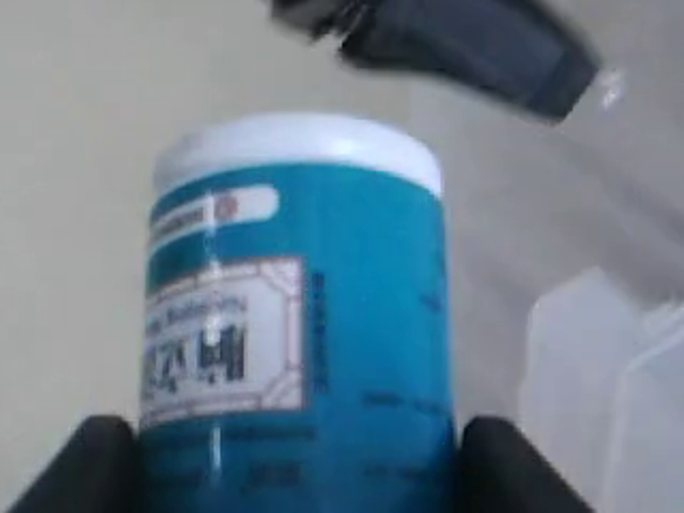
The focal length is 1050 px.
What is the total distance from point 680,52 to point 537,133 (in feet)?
0.25

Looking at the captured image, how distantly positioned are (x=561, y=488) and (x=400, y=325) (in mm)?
22

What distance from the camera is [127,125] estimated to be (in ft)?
2.20

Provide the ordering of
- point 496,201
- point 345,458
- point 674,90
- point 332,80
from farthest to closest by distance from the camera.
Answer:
point 332,80, point 496,201, point 674,90, point 345,458

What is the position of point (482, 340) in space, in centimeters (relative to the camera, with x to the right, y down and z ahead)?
(5.9, 3.6, 45.1)

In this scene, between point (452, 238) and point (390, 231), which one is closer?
point (390, 231)

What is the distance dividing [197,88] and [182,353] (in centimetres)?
61.8

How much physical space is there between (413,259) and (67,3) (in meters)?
0.74

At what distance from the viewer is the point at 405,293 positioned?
11.1cm

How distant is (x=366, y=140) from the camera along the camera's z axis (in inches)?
4.56

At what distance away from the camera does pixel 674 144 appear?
1.092 feet

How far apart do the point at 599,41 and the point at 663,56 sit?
27 millimetres

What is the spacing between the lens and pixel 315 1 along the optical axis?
0.966 feet

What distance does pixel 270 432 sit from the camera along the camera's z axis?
0.10 metres

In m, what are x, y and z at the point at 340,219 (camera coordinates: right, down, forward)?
(0.000, -0.004, 0.110)

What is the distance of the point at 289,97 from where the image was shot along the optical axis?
705 millimetres

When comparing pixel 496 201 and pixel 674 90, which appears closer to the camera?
pixel 674 90

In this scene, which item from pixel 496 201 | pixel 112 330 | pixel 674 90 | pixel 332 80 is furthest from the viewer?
pixel 332 80

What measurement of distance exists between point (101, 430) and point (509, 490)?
42mm

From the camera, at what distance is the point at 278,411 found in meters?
0.10

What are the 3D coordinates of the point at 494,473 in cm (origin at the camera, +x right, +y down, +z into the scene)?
(1.5, 2.1, 10.3)

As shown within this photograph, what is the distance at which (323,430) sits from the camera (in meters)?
0.10

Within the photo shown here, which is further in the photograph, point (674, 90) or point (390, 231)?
point (674, 90)
